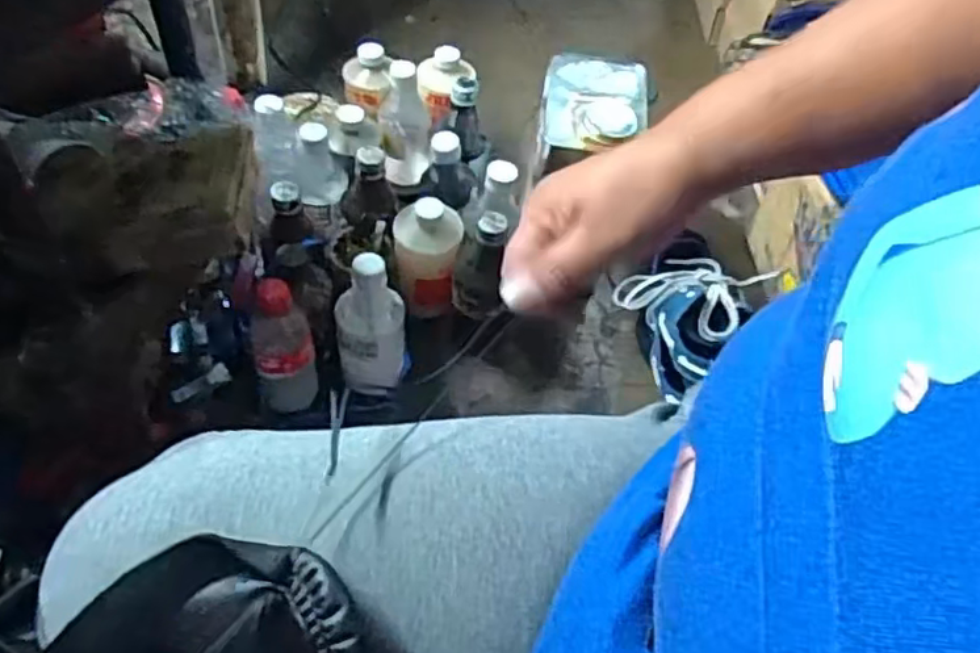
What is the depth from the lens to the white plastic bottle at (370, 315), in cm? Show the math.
Opposite edges: (367, 251), (373, 396)
Real span parallel to the image plane ≈ 14.4 cm
Apparent span = √((373 - 367)² + (396 - 251)²) = 145 px
Focal length ≈ 780 px
Depth = focal length · real span / apparent span = 780 · 14.4 / 145 = 77.5 cm
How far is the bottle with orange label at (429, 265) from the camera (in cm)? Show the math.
Opposite edges: (426, 196), (426, 319)
Real span parallel to the image plane ≈ 13.5 cm
Apparent span = 319 - 196 = 123 px
Depth = focal length · real span / apparent span = 780 · 13.5 / 123 = 85.6 cm
